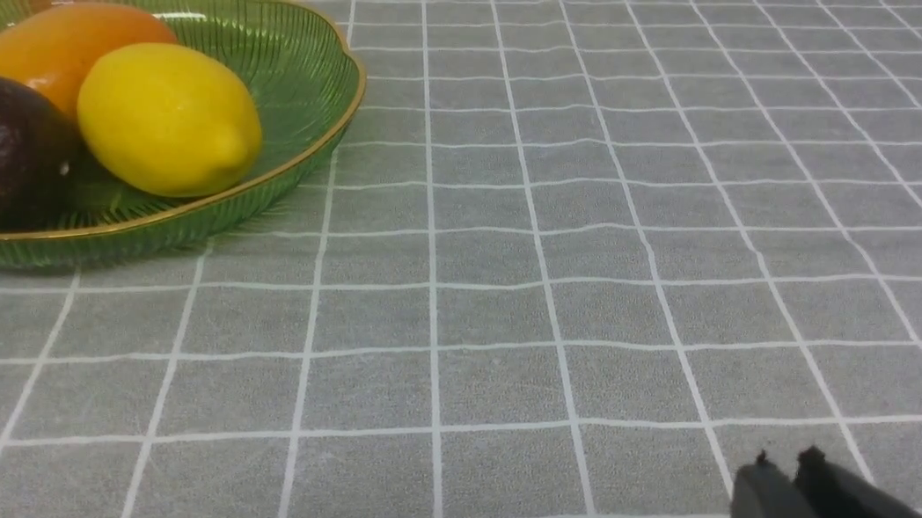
Is the lemon narrow enough to fit in a gripper that opens to 0.054m? no
Could you work out how the plate seen at column 281, row 45 must move to reach the lemon seen at column 171, row 133, in terms of the camera's left/right, up/down and forward/back? Use m. Count right and up and forward as positive. [-0.017, -0.076, -0.111]
